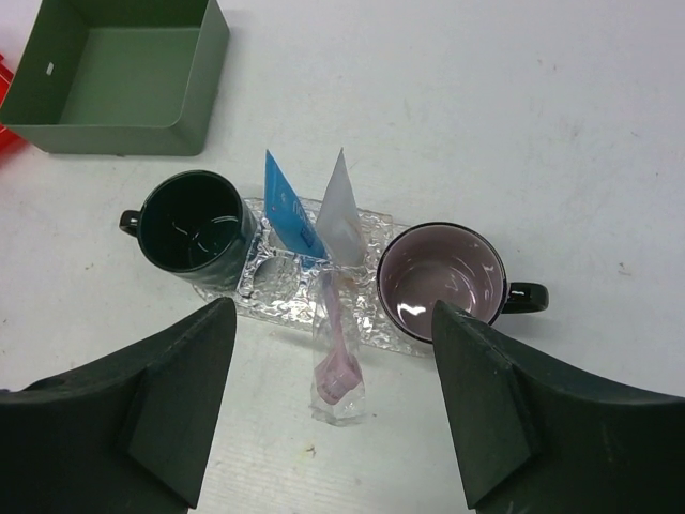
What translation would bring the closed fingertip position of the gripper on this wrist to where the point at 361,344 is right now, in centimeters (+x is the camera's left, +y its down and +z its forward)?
(-2.1, 6.0, 22.5)

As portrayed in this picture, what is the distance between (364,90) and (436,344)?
37.6cm

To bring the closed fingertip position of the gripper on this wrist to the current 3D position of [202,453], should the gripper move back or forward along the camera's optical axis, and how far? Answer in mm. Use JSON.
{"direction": "back", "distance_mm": 35}

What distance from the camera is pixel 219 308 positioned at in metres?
0.132

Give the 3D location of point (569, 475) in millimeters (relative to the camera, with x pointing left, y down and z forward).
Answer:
(-35, 34, 63)

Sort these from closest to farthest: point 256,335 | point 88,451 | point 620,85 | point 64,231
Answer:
1. point 88,451
2. point 256,335
3. point 620,85
4. point 64,231

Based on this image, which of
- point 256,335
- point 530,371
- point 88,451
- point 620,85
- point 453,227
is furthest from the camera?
point 620,85

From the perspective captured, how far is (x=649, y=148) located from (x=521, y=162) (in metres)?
0.118

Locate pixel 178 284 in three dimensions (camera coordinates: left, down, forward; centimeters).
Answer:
(16.0, 2.8, 41.4)

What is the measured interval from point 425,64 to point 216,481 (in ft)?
1.498

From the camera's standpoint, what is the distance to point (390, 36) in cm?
47.2

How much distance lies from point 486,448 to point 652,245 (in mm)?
368

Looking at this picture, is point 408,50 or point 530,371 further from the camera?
point 408,50

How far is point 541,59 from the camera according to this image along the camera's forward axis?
0.439 metres

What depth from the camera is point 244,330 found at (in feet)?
1.286

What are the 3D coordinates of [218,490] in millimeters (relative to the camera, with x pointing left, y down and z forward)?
(103, 199, 354)

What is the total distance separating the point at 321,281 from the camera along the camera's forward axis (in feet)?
1.029

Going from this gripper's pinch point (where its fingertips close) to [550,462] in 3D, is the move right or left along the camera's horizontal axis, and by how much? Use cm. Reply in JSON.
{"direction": "right", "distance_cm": 3.7}

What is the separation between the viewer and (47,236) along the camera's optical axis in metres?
0.451

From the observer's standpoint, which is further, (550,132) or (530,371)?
(550,132)

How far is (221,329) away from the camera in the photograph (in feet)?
0.427

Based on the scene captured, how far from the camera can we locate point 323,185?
426mm

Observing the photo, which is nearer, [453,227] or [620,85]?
[453,227]

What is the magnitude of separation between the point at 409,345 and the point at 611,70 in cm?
34.8

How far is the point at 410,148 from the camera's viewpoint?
0.427 metres

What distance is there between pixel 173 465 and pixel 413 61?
1.516 ft

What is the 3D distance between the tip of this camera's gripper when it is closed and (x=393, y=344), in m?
0.234
